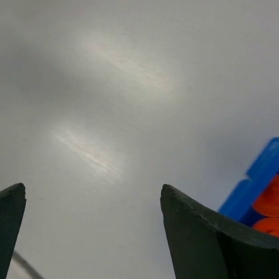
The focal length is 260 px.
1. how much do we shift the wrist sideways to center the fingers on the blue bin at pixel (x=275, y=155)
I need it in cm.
Right 15.7 cm
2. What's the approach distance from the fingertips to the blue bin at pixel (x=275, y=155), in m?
0.065 m
